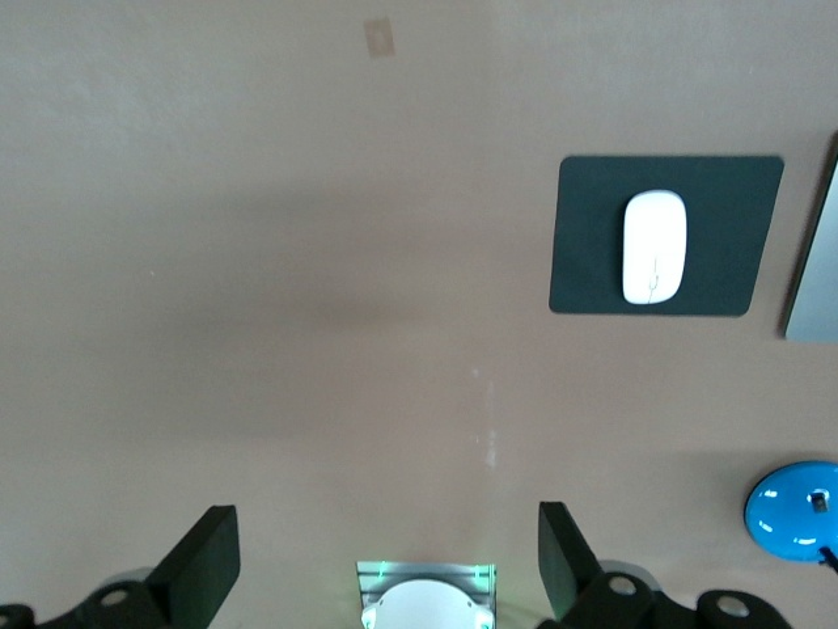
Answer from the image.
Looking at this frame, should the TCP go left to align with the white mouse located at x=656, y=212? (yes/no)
no

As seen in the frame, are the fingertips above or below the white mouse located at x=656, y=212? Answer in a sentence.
The fingertips appear below the white mouse located at x=656, y=212 in the frame.

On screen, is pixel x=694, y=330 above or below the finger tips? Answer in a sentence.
Pixel x=694, y=330 appears above the finger tips in the frame.

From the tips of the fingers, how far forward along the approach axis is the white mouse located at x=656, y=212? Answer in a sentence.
The along-axis distance from the fingertips to the white mouse located at x=656, y=212 works out to 328 mm.

